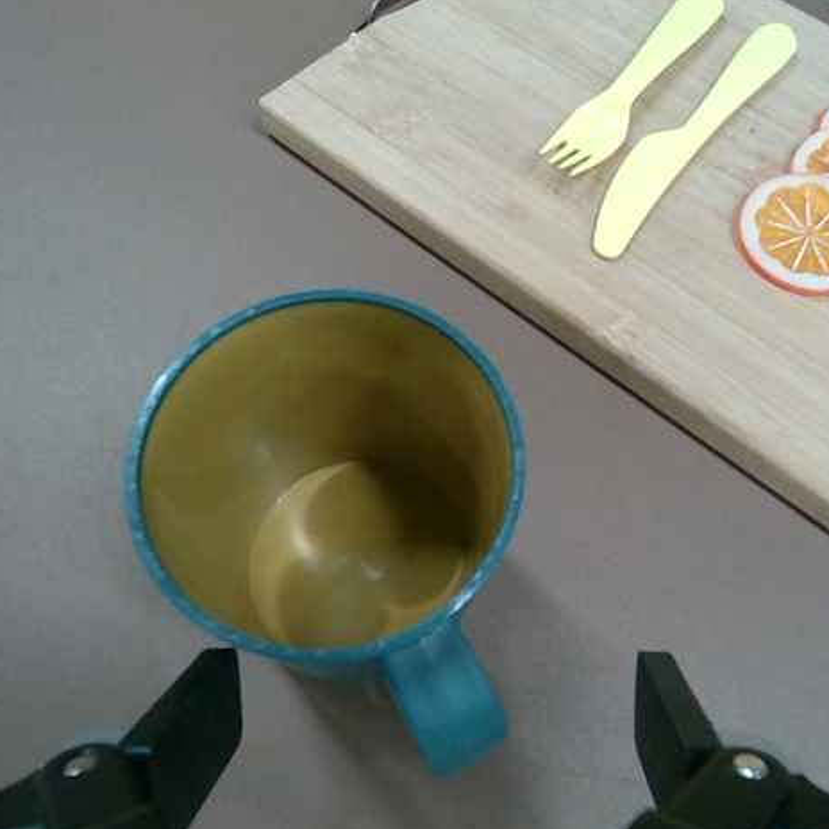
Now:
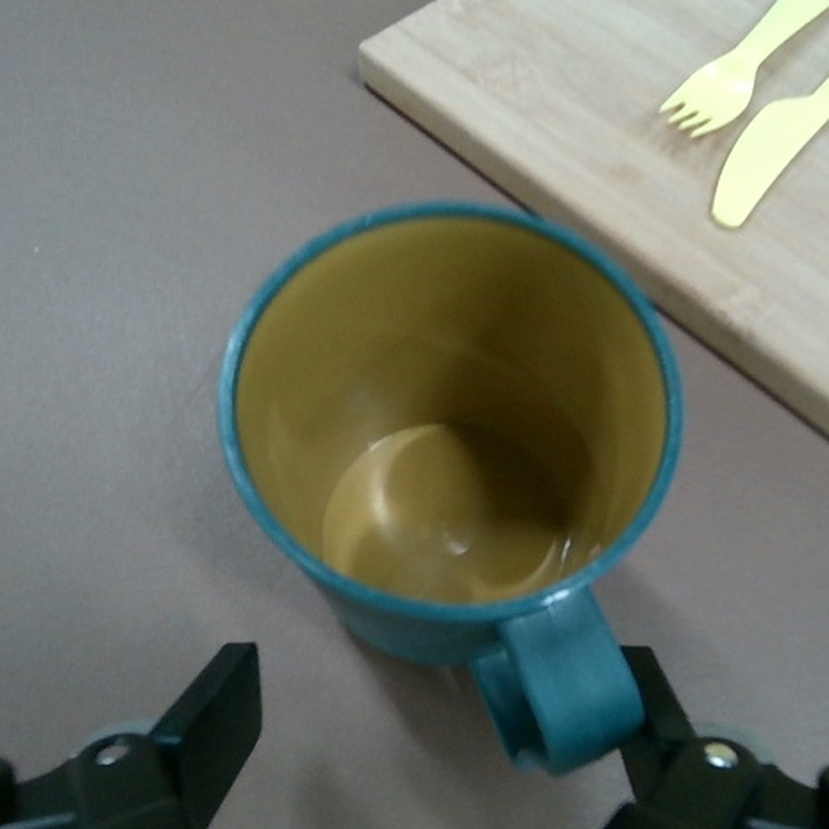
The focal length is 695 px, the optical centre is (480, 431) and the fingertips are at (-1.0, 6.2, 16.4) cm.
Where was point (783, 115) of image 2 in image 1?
[656, 148]
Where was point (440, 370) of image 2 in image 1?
[342, 419]
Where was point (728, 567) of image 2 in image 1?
[618, 570]
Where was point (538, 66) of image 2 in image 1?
[430, 112]
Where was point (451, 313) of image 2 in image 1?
[339, 375]
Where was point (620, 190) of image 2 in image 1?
[509, 228]
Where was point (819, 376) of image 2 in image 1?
[692, 392]
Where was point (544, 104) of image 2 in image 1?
[436, 149]
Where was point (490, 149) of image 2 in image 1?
[387, 195]
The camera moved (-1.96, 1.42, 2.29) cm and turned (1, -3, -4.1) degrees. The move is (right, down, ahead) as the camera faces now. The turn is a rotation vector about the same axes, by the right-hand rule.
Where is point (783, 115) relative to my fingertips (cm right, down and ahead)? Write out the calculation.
Same point in image 1: (656, 148)
Lens distortion: small
With the camera's turn undone = (656, 148) rotated by (-1, 3, 4.1) degrees = (714, 172)
Parallax in x = 714 - 783 = -69 px
Pixels from centre = 714 - 480 = 234 px
Depth = (focal length * move right - pixels from centre * move ahead) / parallax = (695 * (-1.96) - 234 * 2.29) / (-69) = (-1362.2 - 535.86) / (-69) = -1898.06 / (-69) = 27.5 cm
Right of the camera = (x - centre x) * depth / focal length = (783 - 480) * 27.5 / 695 = 12.0 cm
Down from the camera = (y - centre y) * depth / focal length = (115 - 431) * 27.5 / 695 = -12.5 cm
From the fingertips = (right, down, depth) - fingertips = (12.0, -12.5, 27.5) - (-1.0, 6.2, 16.4) = (13.0, -18.7, 11.1) cm
Between the fingers? no
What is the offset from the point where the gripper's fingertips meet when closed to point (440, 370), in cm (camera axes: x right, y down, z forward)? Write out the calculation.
Same point in image 1: (342, 419)
Lens distortion: small
With the camera's turn undone = (342, 419) rotated by (-1, 3, 4.1) degrees = (380, 423)
Parallax in x = 380 - 440 = -60 px
Pixels from centre = 380 - 480 = -100 px
Depth = (focal length * move right - pixels from centre * move ahead) / parallax = (695 * (-1.96) - (-100) * 2.29) / (-60) = (-1362.2 - (-229)) / (-60) = -1133.2 / (-60) = 18.9 cm
Right of the camera = (x - centre x) * depth / focal length = (440 - 480) * 18.9 / 695 = -1.1 cm
Down from the camera = (y - centre y) * depth / focal length = (370 - 431) * 18.9 / 695 = -1.7 cm
From the fingertips = (right, down, depth) - fingertips = (-1.1, -1.7, 18.9) - (-1.0, 6.2, 16.4) = (-0.1, -7.9, 2.5) cm
Between the fingers? no
